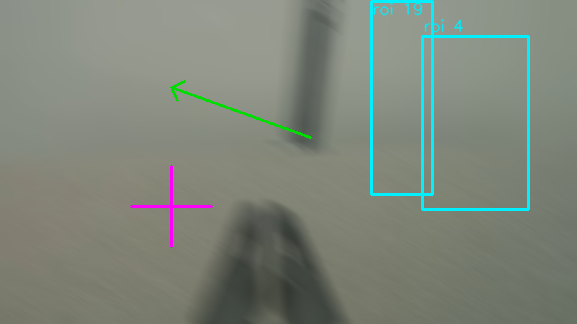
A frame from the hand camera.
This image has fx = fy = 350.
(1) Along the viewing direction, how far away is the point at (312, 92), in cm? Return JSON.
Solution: {"value_cm": 73.6}
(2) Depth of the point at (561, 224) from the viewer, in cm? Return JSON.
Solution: {"value_cm": 33.6}
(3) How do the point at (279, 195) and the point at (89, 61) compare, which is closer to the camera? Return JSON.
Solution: {"value": "point at (279, 195)"}
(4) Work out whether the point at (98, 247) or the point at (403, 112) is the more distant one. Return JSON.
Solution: {"value": "point at (403, 112)"}
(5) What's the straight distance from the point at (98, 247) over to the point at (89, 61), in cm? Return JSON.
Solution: {"value_cm": 48.8}
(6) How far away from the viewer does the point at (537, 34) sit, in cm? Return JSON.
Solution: {"value_cm": 73.0}
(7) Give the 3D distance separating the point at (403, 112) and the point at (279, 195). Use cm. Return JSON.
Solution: {"value_cm": 52.4}
